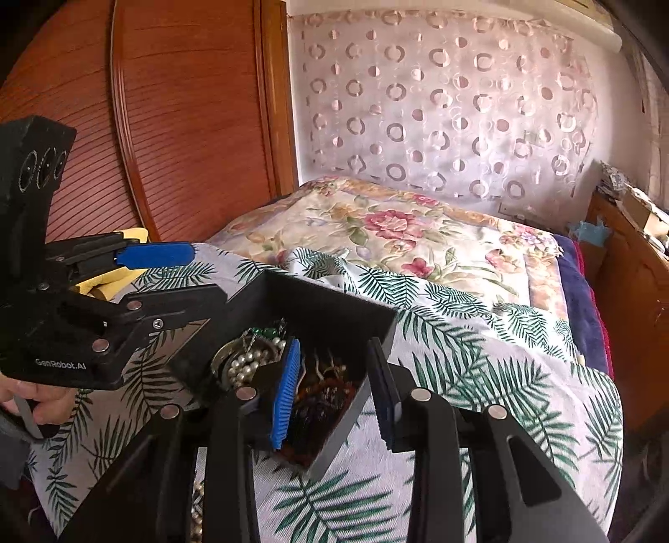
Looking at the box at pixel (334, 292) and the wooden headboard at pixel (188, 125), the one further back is the wooden headboard.
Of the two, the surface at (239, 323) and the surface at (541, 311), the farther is the surface at (541, 311).
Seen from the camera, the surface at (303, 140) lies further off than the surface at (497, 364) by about 72.1in.
